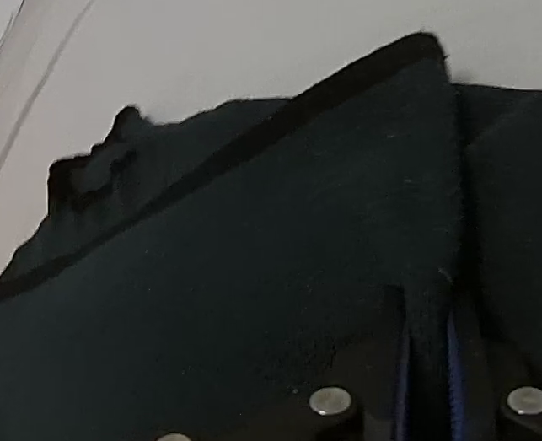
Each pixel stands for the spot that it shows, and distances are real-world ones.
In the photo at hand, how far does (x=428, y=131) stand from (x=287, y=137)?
0.194ft

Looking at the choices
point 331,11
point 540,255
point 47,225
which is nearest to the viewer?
point 540,255

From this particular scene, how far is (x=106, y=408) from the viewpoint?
0.765 feet

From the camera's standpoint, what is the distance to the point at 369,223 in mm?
151

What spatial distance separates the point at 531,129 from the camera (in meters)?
0.128

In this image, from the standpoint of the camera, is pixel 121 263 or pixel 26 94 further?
pixel 26 94

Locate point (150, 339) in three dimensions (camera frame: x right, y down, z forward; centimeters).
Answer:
(-5.4, 5.1, 21.8)

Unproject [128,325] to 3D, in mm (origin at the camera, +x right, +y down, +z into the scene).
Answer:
(-69, 49, 234)

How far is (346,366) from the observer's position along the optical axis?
0.315ft

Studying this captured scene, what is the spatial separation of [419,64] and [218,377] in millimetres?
130

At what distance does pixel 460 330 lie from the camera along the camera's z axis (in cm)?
10.2

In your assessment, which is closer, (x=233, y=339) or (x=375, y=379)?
(x=375, y=379)

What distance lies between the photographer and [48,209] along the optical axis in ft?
1.162

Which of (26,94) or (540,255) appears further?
(26,94)

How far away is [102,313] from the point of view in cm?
25.6

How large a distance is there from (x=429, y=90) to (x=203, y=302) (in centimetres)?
11.3

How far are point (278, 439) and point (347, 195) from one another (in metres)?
0.095

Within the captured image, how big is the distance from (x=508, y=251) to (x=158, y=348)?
0.486ft

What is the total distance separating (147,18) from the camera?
38.2 cm

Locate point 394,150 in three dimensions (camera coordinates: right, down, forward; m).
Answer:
(0.038, -0.021, 0.154)

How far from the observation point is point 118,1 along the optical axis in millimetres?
468

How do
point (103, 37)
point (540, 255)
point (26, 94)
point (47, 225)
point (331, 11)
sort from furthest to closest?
point (26, 94)
point (103, 37)
point (47, 225)
point (331, 11)
point (540, 255)

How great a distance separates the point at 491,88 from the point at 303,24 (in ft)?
0.365
